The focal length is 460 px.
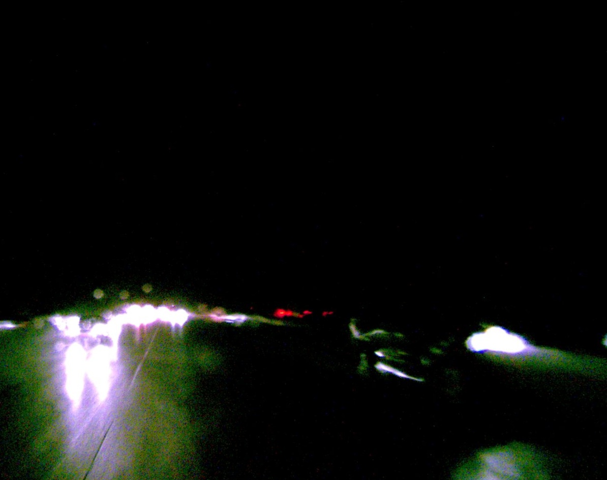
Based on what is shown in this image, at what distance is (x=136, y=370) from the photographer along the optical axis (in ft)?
40.0

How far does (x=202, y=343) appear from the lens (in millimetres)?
22092

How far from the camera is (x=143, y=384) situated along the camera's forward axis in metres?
9.64

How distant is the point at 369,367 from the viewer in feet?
32.4

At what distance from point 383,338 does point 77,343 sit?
18.6 meters

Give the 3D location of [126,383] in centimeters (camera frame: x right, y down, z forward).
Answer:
(-396, 319, 974)

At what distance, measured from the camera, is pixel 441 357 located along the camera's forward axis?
9421 mm

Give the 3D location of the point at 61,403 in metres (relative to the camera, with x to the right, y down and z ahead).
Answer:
(-4.42, 2.96, 7.57)

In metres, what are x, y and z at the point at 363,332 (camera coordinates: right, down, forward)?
(1.22, 1.93, 10.36)

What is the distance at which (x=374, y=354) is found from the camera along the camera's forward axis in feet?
32.1

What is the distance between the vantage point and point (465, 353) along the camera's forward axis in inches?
370

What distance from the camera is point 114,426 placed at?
102cm

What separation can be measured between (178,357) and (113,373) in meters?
4.35

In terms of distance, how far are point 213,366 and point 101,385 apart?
3884 millimetres

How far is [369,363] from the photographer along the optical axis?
10.0 m
